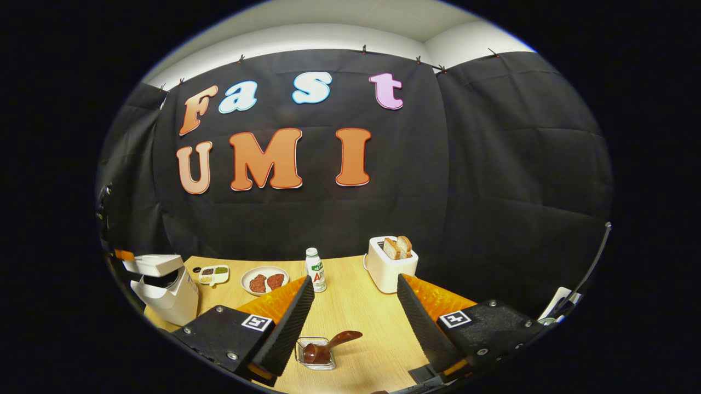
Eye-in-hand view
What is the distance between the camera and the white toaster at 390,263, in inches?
17.9
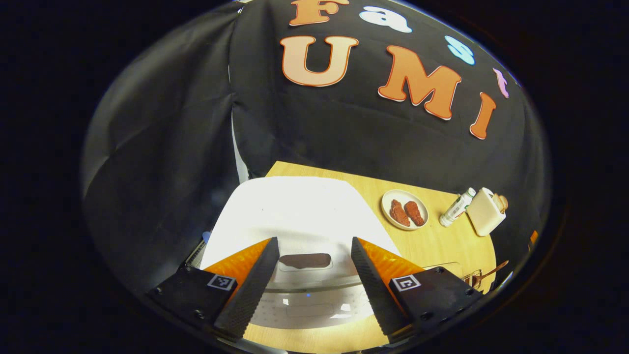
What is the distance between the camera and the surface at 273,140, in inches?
31.0
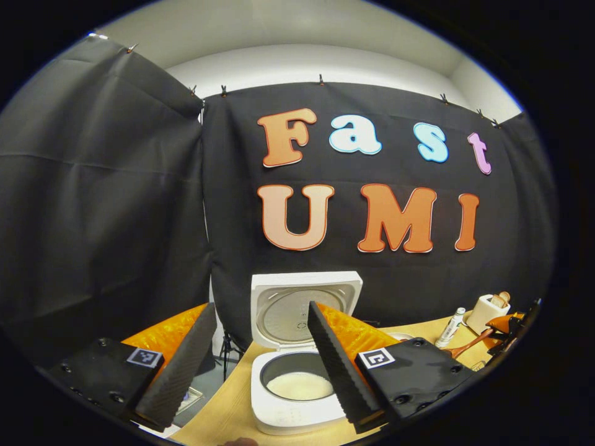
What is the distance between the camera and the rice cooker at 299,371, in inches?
15.6
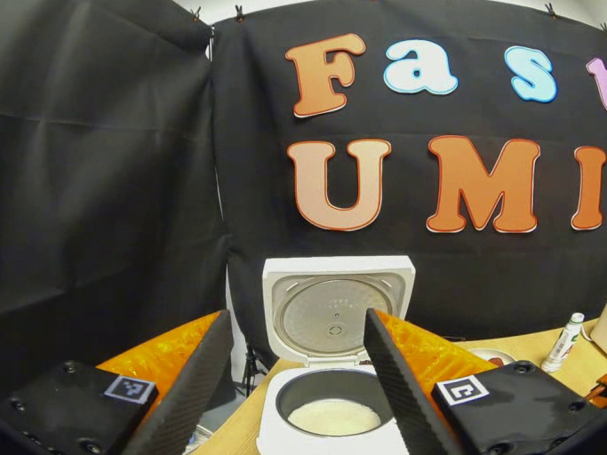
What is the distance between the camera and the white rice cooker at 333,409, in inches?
18.0
